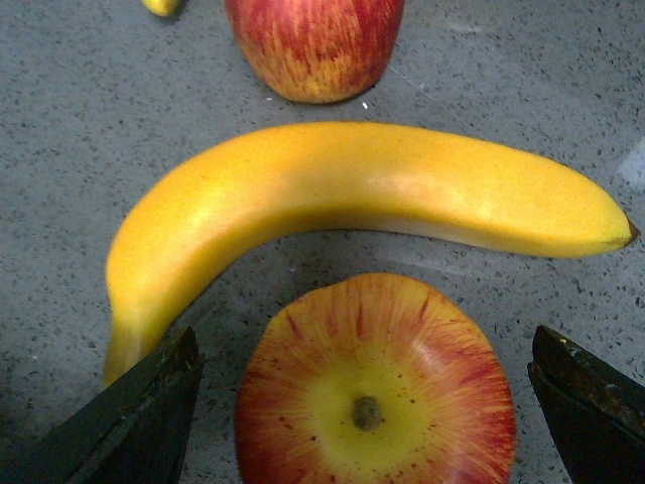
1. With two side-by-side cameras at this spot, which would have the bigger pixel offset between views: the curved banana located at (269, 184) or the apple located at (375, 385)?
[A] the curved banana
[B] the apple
[B]
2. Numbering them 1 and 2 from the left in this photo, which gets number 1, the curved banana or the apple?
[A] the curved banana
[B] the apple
[A]
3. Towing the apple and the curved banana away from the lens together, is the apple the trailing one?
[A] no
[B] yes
[B]
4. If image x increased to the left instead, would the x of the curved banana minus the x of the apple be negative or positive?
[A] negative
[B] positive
[B]
